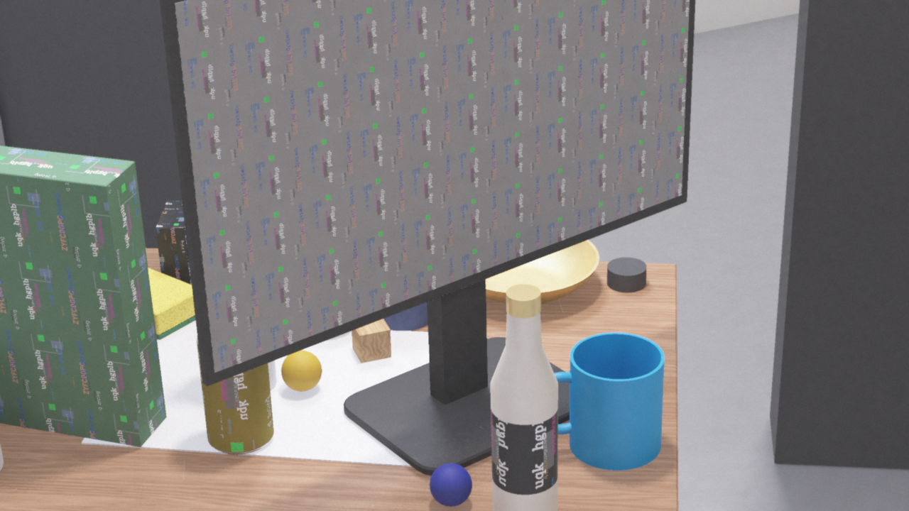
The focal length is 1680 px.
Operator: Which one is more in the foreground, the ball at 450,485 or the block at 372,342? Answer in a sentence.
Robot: That would be the ball.
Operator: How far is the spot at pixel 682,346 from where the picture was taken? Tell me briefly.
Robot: Approximately 11.1 feet.
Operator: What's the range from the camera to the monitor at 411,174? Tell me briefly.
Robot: Roughly 5.1 feet.
